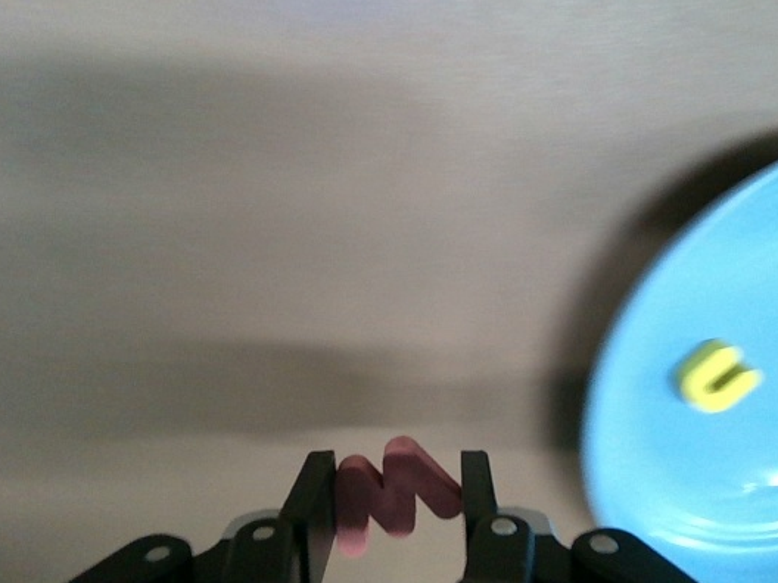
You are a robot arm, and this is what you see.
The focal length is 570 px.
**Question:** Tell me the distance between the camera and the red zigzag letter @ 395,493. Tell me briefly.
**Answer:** Close to 5.7 inches.

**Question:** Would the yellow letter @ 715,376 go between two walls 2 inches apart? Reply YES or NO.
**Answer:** YES

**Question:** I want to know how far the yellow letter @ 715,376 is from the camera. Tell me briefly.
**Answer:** Estimated at 8.2 inches.

